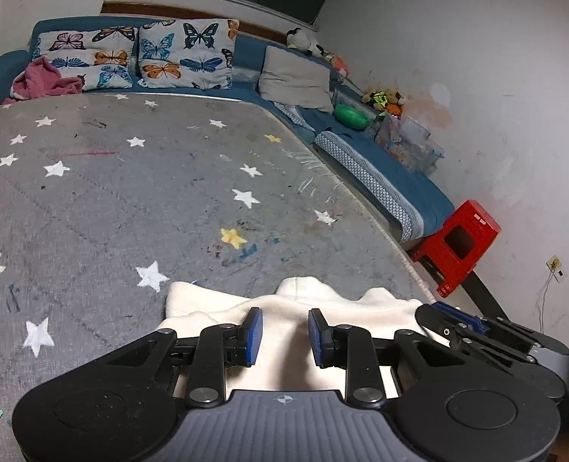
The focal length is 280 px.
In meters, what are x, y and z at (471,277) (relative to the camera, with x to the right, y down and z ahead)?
(1.281, 0.299, 1.592)

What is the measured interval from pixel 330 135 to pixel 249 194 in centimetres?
139.1

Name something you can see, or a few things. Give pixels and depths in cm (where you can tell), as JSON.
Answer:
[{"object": "red plastic stool", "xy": [460, 241], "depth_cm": 137.1}, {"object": "grey star-patterned worktop", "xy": [141, 192], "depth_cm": 22.1}, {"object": "soft cream-white fleece garment", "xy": [325, 307]}]

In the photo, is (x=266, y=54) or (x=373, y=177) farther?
(x=266, y=54)

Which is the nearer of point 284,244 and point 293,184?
point 284,244

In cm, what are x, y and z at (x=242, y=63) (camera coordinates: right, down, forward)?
(-28.1, -112.7, 163.0)

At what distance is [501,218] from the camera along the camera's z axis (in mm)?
1397

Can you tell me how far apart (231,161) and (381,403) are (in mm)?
297

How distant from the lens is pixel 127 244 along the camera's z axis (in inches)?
7.01

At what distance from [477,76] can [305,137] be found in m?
1.30

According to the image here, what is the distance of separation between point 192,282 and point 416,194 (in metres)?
1.50

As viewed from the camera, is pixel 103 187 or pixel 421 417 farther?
pixel 103 187

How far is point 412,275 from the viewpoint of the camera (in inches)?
11.50

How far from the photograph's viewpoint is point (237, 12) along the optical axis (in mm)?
1810

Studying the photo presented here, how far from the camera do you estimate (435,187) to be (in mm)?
1711

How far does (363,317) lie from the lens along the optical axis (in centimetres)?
18.5

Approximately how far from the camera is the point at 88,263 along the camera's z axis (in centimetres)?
15.3

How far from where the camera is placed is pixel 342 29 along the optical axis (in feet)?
6.93
